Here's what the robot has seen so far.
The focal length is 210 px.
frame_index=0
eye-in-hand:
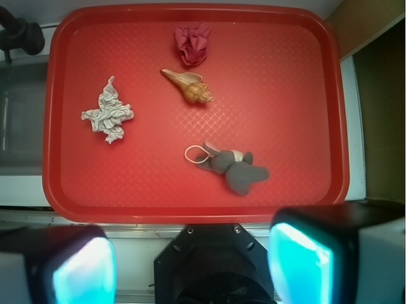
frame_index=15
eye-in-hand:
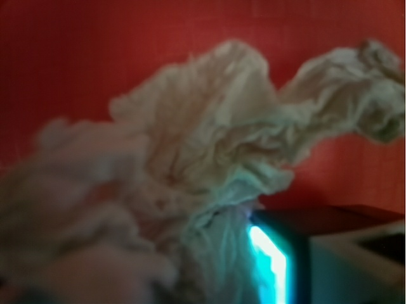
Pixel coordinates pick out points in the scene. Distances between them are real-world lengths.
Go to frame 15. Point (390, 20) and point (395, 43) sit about 0.007 m from each other.
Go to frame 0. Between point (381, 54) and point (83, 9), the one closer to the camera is point (381, 54).
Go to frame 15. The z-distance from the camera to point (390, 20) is 0.050 m.
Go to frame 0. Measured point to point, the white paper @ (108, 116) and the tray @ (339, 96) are 0.297 m apart.
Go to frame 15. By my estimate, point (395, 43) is 0.051 m from the camera.
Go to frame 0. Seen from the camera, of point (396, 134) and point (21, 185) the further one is point (21, 185).
